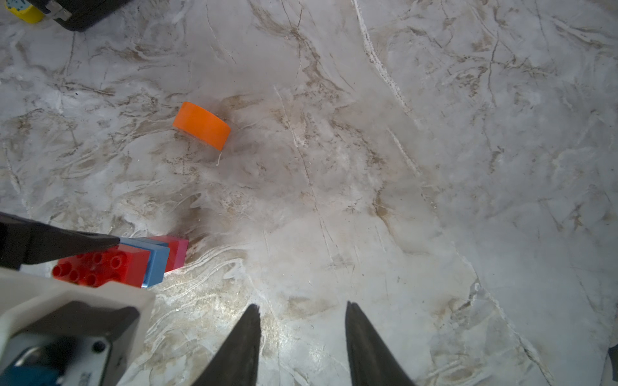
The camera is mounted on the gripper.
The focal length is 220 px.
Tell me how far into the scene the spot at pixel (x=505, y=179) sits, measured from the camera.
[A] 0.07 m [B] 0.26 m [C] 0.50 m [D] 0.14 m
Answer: [B] 0.26 m
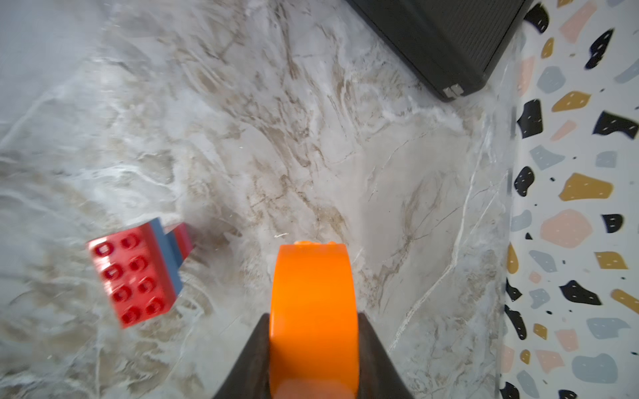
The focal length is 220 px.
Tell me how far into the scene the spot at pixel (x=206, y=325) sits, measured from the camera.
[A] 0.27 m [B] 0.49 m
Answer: [A] 0.27 m
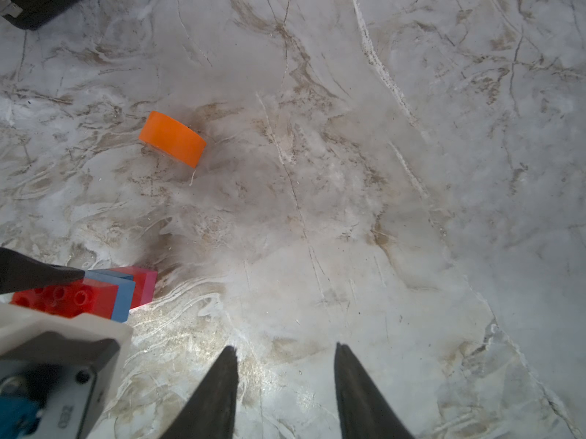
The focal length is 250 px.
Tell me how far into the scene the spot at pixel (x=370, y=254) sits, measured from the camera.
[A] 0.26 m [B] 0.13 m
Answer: [A] 0.26 m
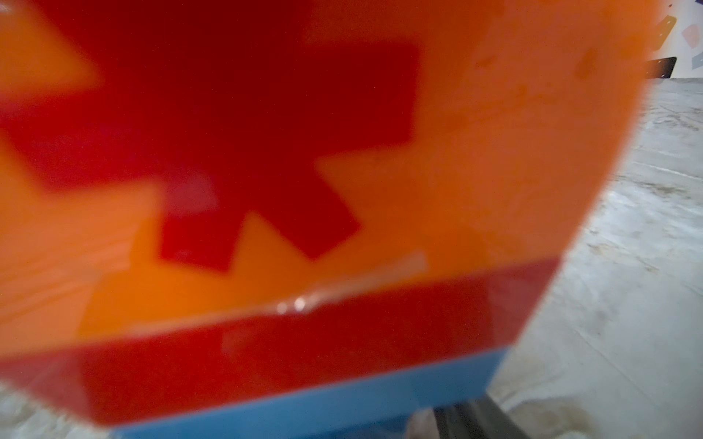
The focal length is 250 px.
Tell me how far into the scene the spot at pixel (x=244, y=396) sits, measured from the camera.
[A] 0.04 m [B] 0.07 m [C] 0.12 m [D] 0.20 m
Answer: [A] 0.04 m
